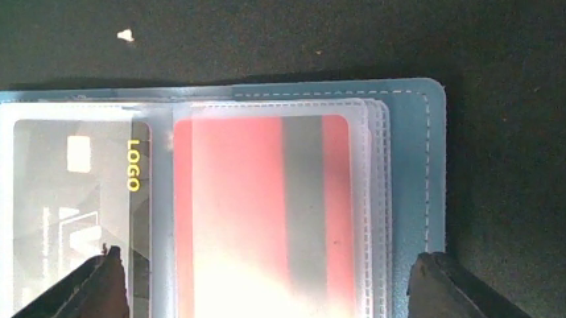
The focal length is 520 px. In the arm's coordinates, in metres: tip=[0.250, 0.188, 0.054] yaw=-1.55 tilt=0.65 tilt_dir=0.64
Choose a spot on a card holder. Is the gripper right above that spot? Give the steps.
Card holder: at (404, 181)
Spot straight below the gripper: (323, 245)
Gap right in the image ≈ 0.019 m
Gap up in the image ≈ 0.016 m
Image right, in the arm's axes = (cos(yaw), sin(yaw)) = (cos(-1.55), sin(-1.55)) = (0.021, -1.000)
Image up, in the arm's axes = (-sin(yaw), cos(yaw)) = (1.000, 0.021)
Move = gap right · image right + gap up · image up = 0.019 · (0.021, -1.000) + 0.016 · (1.000, 0.021) = (0.016, -0.019) m
New position = tip + move = (0.250, 0.188) + (0.016, -0.019) = (0.266, 0.169) m
Length of the move = √(0.016² + (-0.019)²) = 0.025 m
Lined up (within 0.02 m)? 0.025 ≥ 0.02, so no
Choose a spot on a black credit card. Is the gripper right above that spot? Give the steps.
Black credit card: at (75, 194)
Spot straight below the gripper: (323, 245)
Gap right in the image ≈ -0.079 m
Gap up in the image ≈ 0.009 m
Image right, in the arm's axes = (cos(yaw), sin(yaw)) = (cos(-1.55), sin(-1.55)) = (0.021, -1.000)
Image up, in the arm's axes = (-sin(yaw), cos(yaw)) = (1.000, 0.021)
Move = gap right · image right + gap up · image up = -0.079 · (0.021, -1.000) + 0.009 · (1.000, 0.021) = (0.007, 0.079) m
New position = tip + move = (0.250, 0.188) + (0.007, 0.079) = (0.257, 0.267) m
Length of the move = √(0.007² + 0.079²) = 0.079 m
Lined up (within 0.02 m)? 0.079 ≥ 0.02, so no
